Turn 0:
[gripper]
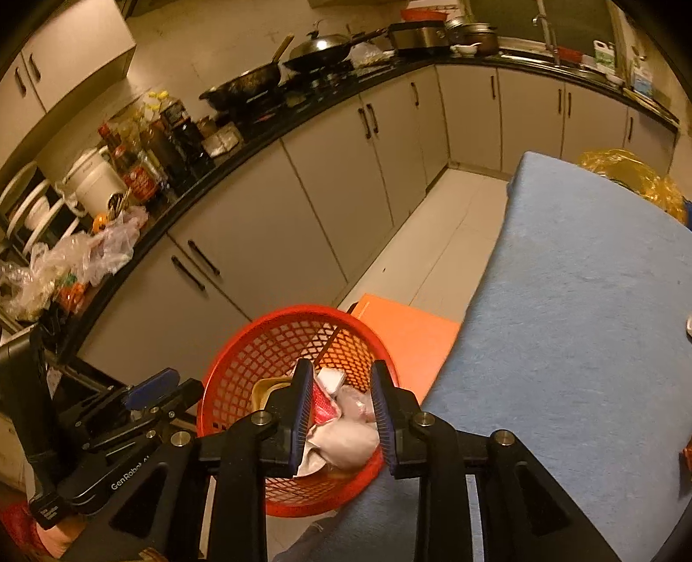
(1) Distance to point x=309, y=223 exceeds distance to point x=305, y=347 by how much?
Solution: ~21.5in
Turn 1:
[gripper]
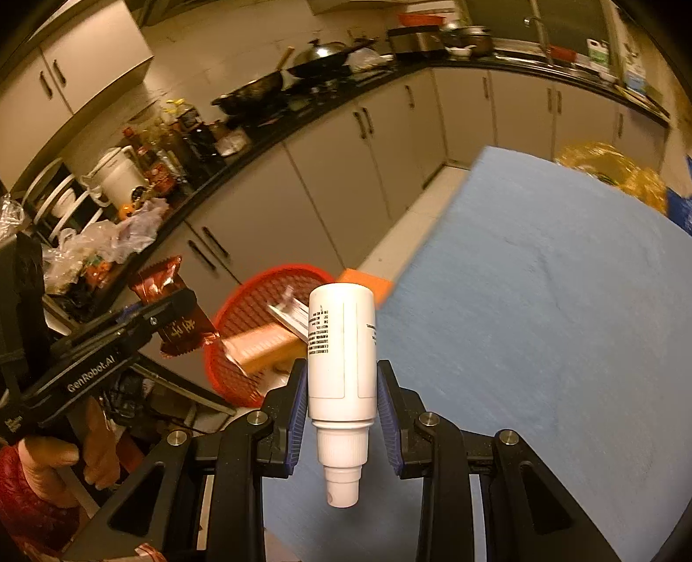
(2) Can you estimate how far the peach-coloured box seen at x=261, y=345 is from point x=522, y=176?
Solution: ~19.5in
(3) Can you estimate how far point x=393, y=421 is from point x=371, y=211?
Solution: ~48.4in
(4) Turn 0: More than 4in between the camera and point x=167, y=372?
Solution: yep
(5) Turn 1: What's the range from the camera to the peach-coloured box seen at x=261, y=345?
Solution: ~13.2in
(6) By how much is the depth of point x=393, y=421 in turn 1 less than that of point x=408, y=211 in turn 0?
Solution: 50.6in
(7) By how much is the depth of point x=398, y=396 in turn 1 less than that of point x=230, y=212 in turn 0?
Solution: 21.3in
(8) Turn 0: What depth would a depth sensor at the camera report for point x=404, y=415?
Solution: ~3.3in
